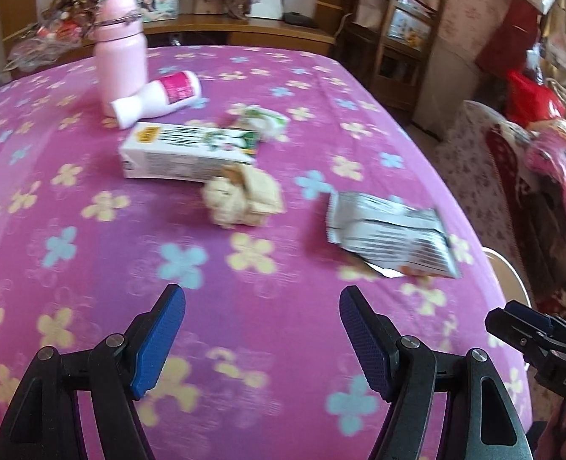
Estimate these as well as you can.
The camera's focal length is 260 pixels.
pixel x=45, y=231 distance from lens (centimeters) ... 15.9
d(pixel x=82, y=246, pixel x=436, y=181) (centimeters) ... 41.7
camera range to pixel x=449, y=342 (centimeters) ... 17.8
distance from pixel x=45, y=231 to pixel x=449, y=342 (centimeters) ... 37.0
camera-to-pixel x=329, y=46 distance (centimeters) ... 112.7
